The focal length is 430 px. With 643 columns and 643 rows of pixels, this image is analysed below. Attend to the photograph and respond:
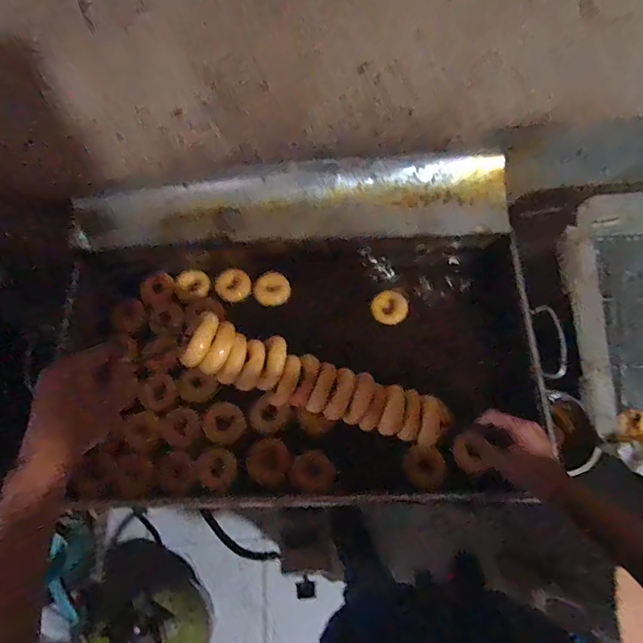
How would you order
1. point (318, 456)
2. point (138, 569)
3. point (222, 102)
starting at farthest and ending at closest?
1. point (138, 569)
2. point (318, 456)
3. point (222, 102)

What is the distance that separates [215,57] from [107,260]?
447mm

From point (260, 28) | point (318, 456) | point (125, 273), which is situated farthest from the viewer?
point (125, 273)

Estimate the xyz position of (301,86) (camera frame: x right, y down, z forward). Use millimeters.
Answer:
(-30, -351, 637)

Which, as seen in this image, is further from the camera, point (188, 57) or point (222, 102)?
point (222, 102)

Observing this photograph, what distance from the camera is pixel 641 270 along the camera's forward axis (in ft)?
2.635

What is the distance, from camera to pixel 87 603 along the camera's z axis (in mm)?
1138

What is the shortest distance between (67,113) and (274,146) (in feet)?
1.035

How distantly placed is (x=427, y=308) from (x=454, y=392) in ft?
0.624

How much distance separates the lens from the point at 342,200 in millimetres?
836

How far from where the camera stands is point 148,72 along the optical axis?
1.989 ft

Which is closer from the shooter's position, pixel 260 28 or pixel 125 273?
pixel 260 28

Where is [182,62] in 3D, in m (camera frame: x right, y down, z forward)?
(-0.196, -0.365, 0.603)

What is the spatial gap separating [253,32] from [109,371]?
0.630 metres

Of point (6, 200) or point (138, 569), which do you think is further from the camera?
point (138, 569)

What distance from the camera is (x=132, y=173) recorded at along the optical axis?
2.434ft

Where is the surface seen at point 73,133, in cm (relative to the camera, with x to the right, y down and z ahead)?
(-38.2, -29.1, 66.0)

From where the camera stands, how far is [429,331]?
91.4 centimetres

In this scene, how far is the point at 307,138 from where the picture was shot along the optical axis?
2.398 ft

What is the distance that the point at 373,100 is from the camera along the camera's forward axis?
660mm

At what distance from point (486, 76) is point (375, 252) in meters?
0.363

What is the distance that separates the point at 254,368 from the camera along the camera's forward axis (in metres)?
0.590

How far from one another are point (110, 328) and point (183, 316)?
5.62 inches
